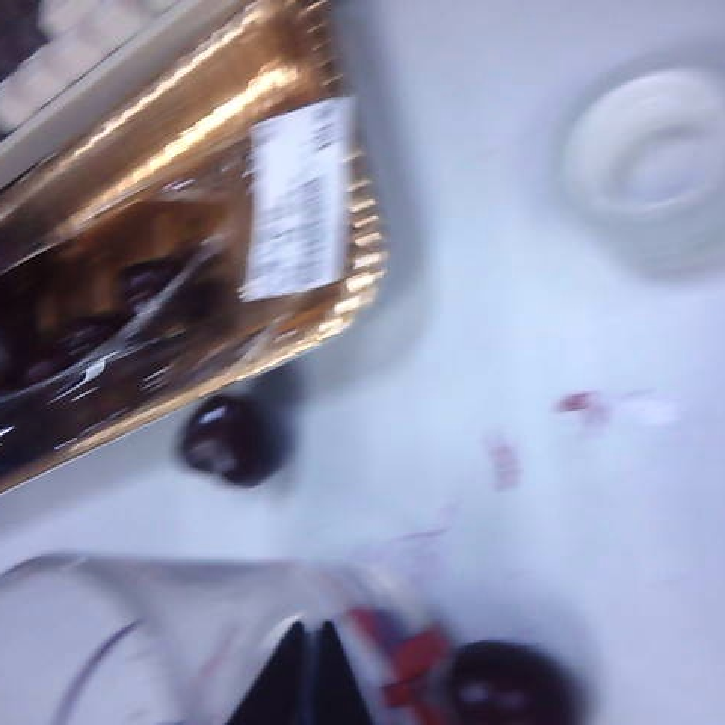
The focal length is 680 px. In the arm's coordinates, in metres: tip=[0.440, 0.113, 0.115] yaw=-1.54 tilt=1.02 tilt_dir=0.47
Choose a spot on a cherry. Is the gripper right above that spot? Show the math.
Cherry: pixel (511, 687)
Going straight down, the gripper lands at: (545, 619)
Error right in the image ~ -0.001 m
Error up in the image ~ -0.013 m
Image right, in the arm's axes = (cos(yaw), sin(yaw)) = (cos(-1.54), sin(-1.54)) = (0.031, -1.000)
Image up, in the arm's axes = (-sin(yaw), cos(yaw)) = (1.000, 0.031)
Move = error right * image right + error up * image up = -0.001 * (0.031, -1.000) + (-0.013) * (1.000, 0.031) = (-0.013, 0.001) m
Goal = tip + move = (0.440, 0.113) + (-0.013, 0.001) = (0.427, 0.114) m
Distance to move = sqrt((-0.013)**2 + 0.001**2) = 0.013 m
Lined up (within 0.02 m)? 0.013 < 0.02, so yes
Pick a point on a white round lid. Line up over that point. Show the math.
White round lid: pixel (669, 159)
Going straight down, the gripper lands at: (545, 619)
Error right in the image ~ 0.040 m
Error up in the image ~ 0.107 m
Image right, in the arm's axes = (cos(yaw), sin(yaw)) = (cos(-1.54), sin(-1.54)) = (0.031, -1.000)
Image up, in the arm's axes = (-sin(yaw), cos(yaw)) = (1.000, 0.031)
Move = error right * image right + error up * image up = 0.040 * (0.031, -1.000) + 0.107 * (1.000, 0.031) = (0.108, -0.037) m
Goal = tip + move = (0.440, 0.113) + (0.108, -0.037) = (0.548, 0.076) m
Distance to move = sqrt(0.108**2 + (-0.037)**2) = 0.114 m
Lined up before moving (within 0.02 m)? 0.114 >= 0.02, so no
